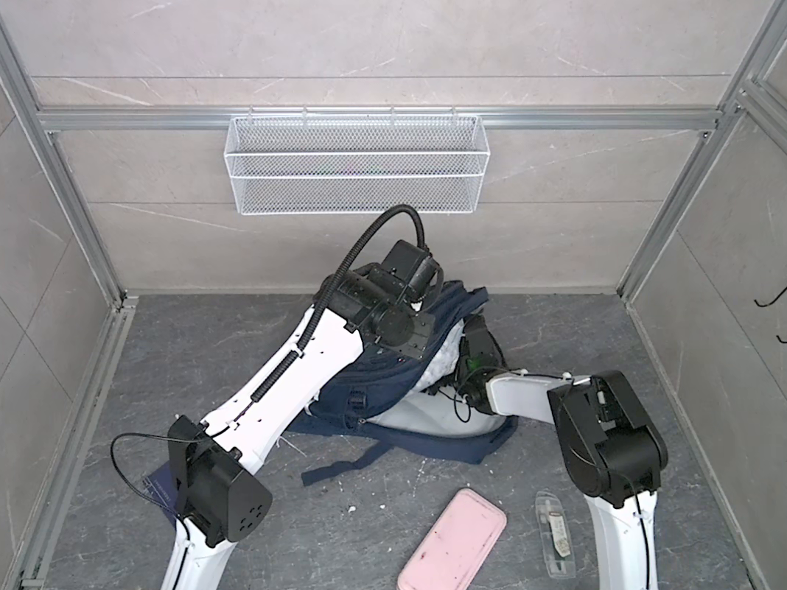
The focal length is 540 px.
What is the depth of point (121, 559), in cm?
85.8
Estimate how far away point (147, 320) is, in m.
1.187
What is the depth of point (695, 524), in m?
0.897
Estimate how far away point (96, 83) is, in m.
0.906
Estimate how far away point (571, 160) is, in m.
1.021
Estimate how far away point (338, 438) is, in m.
0.989
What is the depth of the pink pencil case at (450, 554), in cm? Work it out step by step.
True size ≈ 9.6 cm
Edge pixels: (423, 537), (478, 571)
Size in the image = √((478 - 423)² + (571 - 537)²) = 65 px
Distance from the camera = focal length × true size / size in the image = 540 × 9.6 / 65 = 79.8 cm
